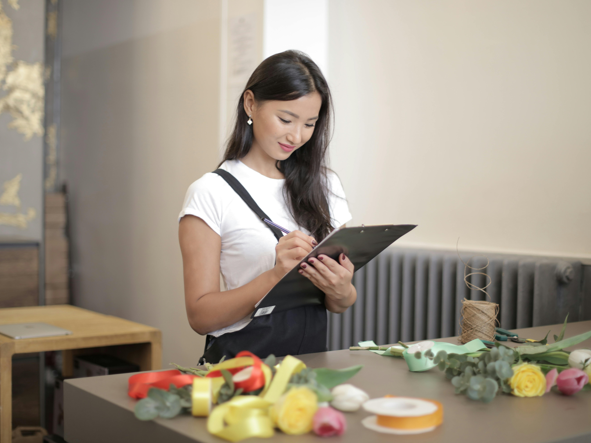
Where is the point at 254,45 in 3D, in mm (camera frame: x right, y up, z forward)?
(-196, 846, 2743)

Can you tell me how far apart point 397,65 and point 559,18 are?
2.42ft

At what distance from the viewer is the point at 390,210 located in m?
2.65

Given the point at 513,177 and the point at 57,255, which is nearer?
the point at 513,177

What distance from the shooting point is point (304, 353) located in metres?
1.30

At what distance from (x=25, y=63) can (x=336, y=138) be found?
5.87 ft

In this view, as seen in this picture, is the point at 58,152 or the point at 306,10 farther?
the point at 58,152

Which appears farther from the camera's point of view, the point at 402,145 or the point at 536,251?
the point at 402,145

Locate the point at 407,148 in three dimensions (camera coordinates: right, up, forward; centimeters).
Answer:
(51, 33, 259)

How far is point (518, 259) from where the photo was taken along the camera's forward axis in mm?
2056

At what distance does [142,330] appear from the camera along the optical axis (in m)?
2.12

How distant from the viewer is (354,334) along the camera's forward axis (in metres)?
2.55

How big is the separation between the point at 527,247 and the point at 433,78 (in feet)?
2.77

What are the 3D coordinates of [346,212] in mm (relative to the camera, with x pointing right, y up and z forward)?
(139, 25, 1563)

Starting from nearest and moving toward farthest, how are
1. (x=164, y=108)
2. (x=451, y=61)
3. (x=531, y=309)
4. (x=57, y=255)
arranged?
1. (x=531, y=309)
2. (x=451, y=61)
3. (x=164, y=108)
4. (x=57, y=255)

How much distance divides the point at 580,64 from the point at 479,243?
2.46 ft

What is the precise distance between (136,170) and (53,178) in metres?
1.10

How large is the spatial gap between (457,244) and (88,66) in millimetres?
3320

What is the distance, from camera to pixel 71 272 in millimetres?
4538

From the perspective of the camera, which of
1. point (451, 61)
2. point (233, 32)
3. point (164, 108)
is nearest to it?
point (451, 61)

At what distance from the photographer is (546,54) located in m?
2.12

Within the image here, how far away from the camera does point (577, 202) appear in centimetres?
201

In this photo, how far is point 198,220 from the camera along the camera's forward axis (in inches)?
49.3
